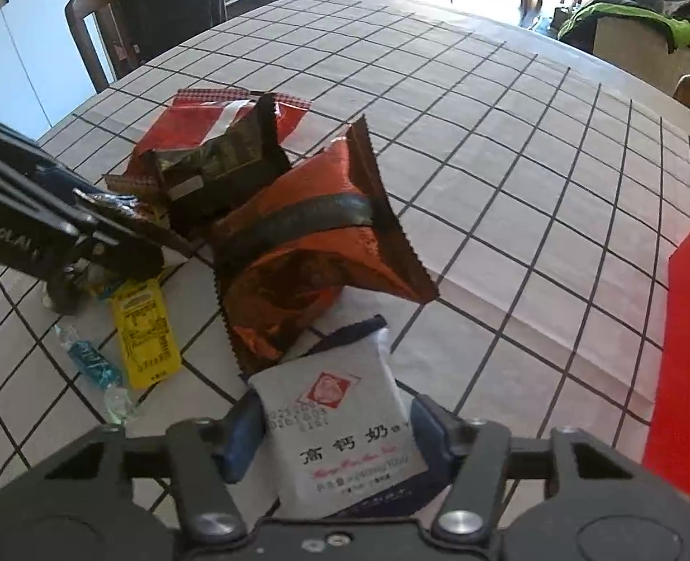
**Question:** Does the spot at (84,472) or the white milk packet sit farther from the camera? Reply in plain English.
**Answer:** The white milk packet sits farther back.

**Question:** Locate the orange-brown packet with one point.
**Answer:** (316,245)

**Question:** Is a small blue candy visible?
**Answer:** Yes.

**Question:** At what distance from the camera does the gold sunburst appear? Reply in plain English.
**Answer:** The camera can't see the gold sunburst from here.

